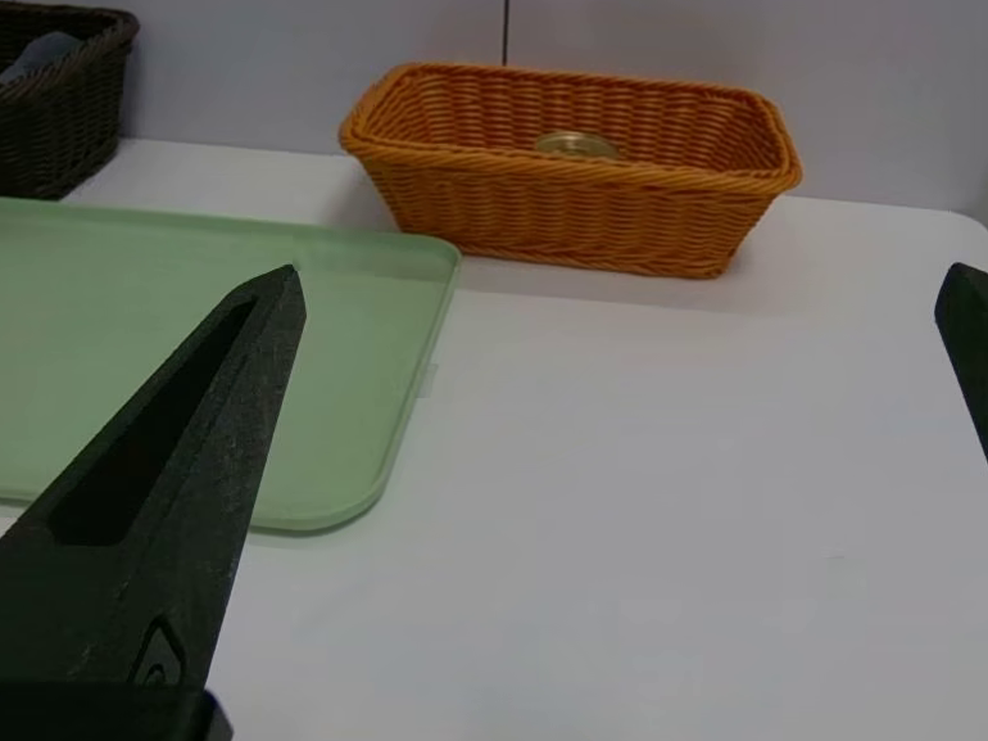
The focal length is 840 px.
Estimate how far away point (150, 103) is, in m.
0.71
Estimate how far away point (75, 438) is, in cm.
39.2
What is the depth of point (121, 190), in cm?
62.6
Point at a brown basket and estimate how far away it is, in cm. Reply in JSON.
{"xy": [649, 211], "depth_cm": 51.9}
